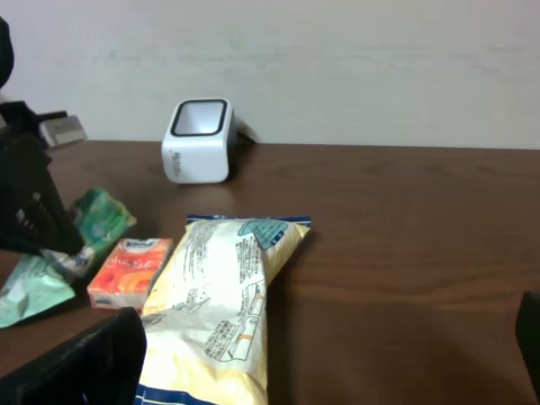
Operator: If the scanner drifted to the right in the image and the green packet @ (30, 289) didn't move, would the two get closer horizontally?
Robot: no
Operator: Between the green packet @ (30, 289) and the scanner, which would min() with key set to pixel x return, the green packet @ (30, 289) or the scanner?
Robot: the green packet
Operator: A rope from the camera is just long enough to reach the green packet @ (30, 289). Would it reach the scanner too?
Robot: no
Operator: For a time-of-flight sensor at the lens, would the green packet @ (30, 289) or the scanner return its echo earlier? Answer the scanner or the green packet @ (30, 289).
Robot: the green packet
